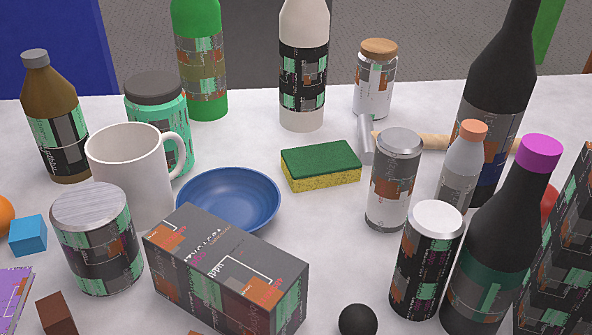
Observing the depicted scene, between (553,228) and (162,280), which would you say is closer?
(553,228)

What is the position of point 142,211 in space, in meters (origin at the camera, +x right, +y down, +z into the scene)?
(-0.190, 0.055, 0.571)

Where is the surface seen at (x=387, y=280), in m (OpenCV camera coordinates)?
(0.106, 0.131, 0.536)

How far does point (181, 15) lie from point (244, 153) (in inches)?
8.87

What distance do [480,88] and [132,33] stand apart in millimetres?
2459

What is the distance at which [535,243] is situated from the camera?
39.0cm

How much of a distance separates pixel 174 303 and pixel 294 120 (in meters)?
0.367

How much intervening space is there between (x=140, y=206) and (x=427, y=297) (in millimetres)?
347

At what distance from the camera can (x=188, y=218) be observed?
485 mm

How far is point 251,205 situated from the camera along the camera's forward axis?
626 millimetres

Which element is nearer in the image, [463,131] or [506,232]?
[506,232]

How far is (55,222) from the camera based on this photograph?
0.448 meters

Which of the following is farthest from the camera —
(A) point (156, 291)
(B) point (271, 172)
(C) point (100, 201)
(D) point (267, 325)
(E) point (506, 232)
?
(B) point (271, 172)

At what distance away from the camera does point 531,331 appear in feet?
1.536

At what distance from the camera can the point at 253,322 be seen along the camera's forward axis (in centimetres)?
42.3

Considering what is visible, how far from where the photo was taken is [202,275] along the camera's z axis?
0.432 meters

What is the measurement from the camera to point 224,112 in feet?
2.653
